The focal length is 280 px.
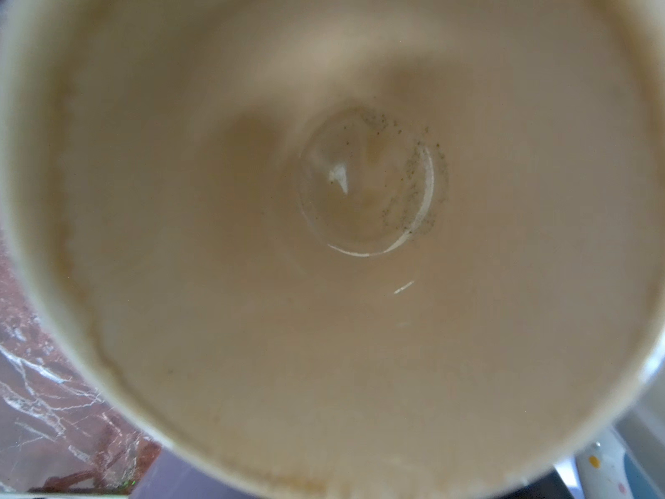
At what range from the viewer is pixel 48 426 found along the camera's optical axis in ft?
0.719

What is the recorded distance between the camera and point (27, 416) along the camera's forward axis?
0.716ft

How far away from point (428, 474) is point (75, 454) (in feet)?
0.973

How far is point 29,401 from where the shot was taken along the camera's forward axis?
212mm

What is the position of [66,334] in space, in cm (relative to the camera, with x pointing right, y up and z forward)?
(-4.1, -1.2, 4.6)

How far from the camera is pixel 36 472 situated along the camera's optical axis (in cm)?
24.3

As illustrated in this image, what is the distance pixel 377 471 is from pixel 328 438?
0.011m

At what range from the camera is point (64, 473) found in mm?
238

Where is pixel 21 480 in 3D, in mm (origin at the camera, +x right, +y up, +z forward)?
(-255, -177, 251)

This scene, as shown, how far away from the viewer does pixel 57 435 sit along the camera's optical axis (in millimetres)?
221

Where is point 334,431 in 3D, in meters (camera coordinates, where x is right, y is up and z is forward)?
(0.001, -0.034, 0.056)

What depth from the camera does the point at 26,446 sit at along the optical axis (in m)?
0.232

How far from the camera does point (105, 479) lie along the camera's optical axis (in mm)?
232

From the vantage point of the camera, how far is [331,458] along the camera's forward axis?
0.051m
